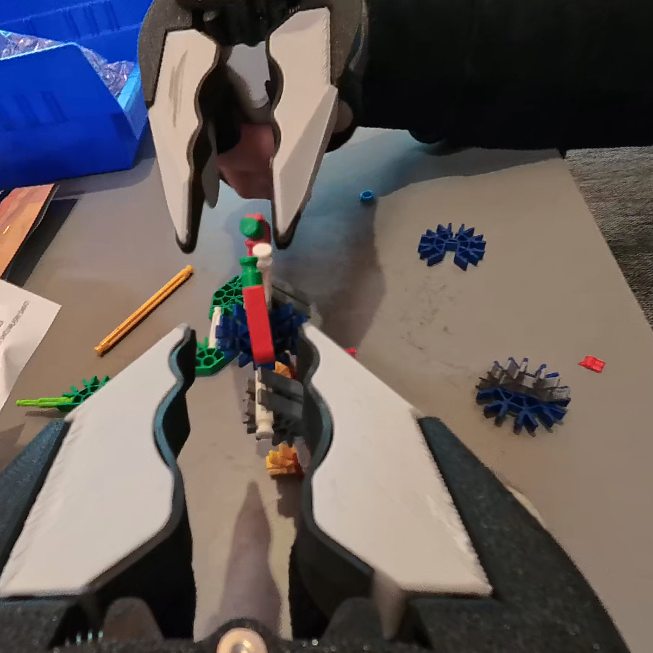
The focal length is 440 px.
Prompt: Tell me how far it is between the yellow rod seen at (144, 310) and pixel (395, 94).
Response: Close to 21.7 centimetres.

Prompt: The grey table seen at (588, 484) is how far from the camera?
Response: Looks like 19.9 centimetres.

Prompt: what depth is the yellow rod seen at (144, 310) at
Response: I'd say 27.2 centimetres.

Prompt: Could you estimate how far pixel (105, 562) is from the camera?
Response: It's 5.7 centimetres away.

